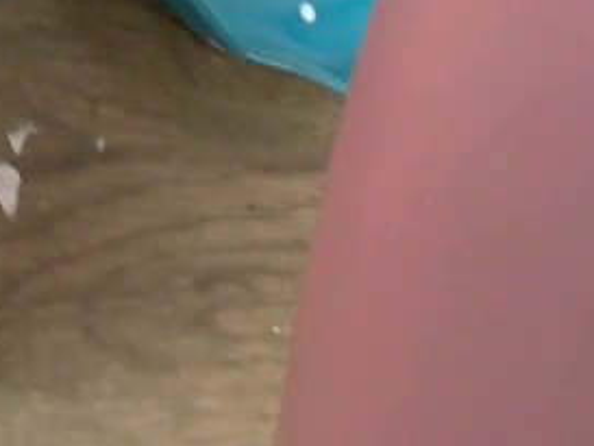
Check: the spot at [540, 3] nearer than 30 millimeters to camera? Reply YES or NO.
NO
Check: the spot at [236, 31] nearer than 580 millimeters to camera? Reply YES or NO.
YES
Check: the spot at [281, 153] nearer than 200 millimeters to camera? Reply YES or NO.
NO
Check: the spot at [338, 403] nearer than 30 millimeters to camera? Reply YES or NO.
NO
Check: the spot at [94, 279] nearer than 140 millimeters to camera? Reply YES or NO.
NO
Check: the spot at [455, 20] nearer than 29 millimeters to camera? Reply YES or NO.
NO
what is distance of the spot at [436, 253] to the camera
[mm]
65 millimeters
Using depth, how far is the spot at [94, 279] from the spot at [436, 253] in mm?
198 millimeters
